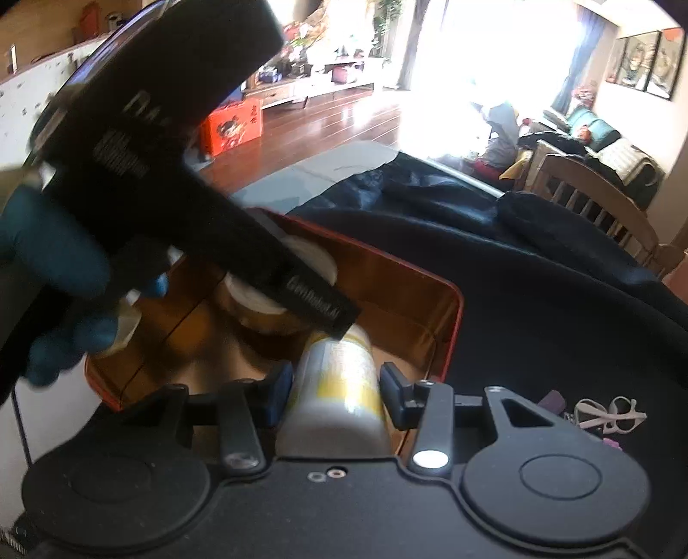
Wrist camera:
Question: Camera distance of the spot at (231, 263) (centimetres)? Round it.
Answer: 11 centimetres, roughly.

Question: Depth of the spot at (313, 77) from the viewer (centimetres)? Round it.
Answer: About 246 centimetres.

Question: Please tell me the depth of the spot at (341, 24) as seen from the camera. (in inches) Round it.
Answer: 99 inches, roughly.

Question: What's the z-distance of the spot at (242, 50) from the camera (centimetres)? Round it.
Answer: It's about 7 centimetres away.

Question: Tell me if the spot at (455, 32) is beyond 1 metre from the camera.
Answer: Yes

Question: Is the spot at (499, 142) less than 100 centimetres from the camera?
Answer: No

